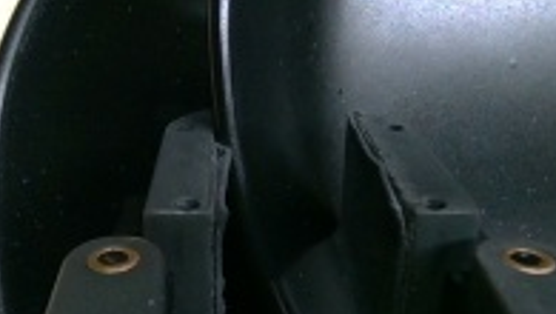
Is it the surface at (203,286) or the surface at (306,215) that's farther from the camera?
surface at (306,215)
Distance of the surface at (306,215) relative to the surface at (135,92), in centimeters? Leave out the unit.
3.8
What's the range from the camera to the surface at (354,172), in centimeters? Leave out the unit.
9.8
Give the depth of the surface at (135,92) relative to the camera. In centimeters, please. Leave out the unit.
11.1
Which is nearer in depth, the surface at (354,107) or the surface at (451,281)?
surface at (451,281)
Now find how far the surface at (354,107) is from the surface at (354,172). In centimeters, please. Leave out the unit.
3.1
